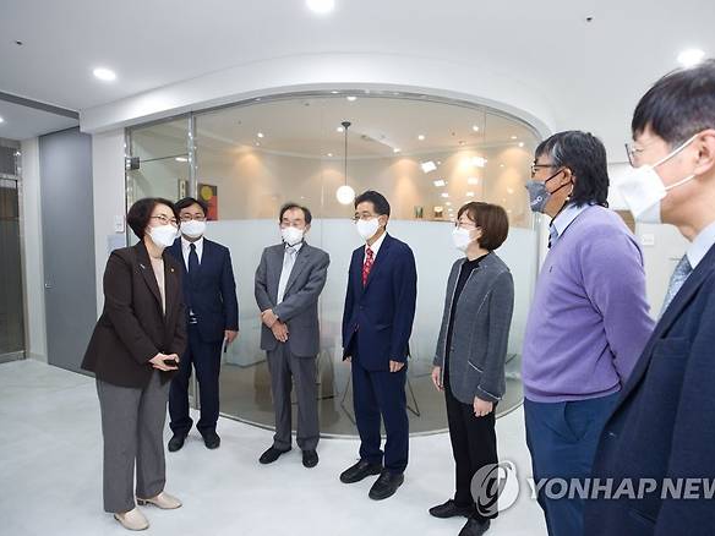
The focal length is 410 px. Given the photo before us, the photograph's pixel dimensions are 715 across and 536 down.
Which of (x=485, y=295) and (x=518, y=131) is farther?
(x=518, y=131)

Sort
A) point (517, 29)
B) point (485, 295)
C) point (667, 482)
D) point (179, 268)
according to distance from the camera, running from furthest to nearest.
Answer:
point (517, 29), point (179, 268), point (485, 295), point (667, 482)

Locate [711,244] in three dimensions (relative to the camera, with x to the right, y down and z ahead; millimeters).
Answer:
(634, -43, 734)

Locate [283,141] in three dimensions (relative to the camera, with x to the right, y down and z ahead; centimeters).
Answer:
(-63, -108, 352)

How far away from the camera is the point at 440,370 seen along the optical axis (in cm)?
227

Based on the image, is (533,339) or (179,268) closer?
(533,339)

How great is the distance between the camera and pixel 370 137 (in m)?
3.43

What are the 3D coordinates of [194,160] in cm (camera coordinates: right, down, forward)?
(-151, -99, 384)

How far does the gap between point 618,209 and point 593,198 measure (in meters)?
6.54

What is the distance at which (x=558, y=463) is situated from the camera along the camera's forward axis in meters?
1.41

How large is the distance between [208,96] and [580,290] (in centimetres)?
334

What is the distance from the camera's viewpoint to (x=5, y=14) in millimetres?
2685

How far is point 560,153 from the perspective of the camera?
4.94 feet

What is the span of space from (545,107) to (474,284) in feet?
10.1

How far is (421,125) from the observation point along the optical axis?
3462 millimetres

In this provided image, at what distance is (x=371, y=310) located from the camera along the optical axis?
8.53 feet

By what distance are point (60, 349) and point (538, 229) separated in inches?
232

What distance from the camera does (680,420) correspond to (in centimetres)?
63

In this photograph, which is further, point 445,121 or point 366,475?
point 445,121

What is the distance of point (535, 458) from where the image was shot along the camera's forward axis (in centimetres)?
154

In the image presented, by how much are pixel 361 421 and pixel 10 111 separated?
468 centimetres

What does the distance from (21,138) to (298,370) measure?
495 cm

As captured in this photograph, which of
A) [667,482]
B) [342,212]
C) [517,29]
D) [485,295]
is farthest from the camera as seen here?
[342,212]
